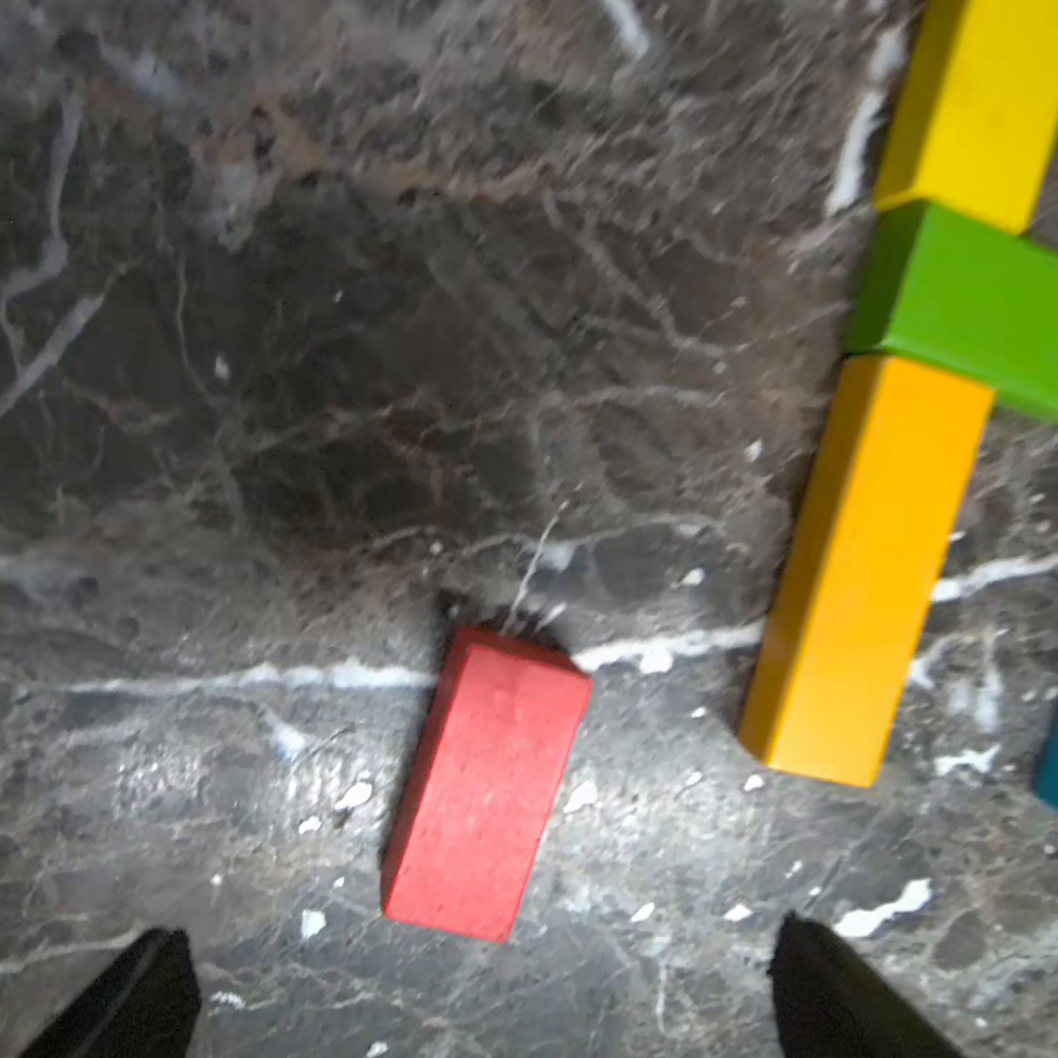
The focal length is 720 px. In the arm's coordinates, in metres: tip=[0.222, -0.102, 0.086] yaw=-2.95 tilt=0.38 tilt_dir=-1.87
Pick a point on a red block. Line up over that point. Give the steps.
Red block: pixel (487, 788)
Where the gripper would land: (419, 756)
Offset right in the image ≈ 0.014 m
Offset up in the image ≈ -0.006 m
Image right, in the arm's axes = (cos(yaw), sin(yaw)) = (cos(-2.95), sin(-2.95)) = (-0.982, -0.190)
Image up, in the arm's axes = (-sin(yaw), cos(yaw)) = (0.190, -0.982)
Move = offset right · image right + offset up · image up = 0.014 · (-0.982, -0.190) + (-0.006) · (0.190, -0.982) = (-0.015, 0.003) m
New position = tip + move = (0.222, -0.102) + (-0.015, 0.003) = (0.207, -0.099) m
Length of the move = √((-0.015)² + 0.003²) = 0.015 m
Lined up before the move (within 0.02 m)? 0.015 < 0.02, so yes
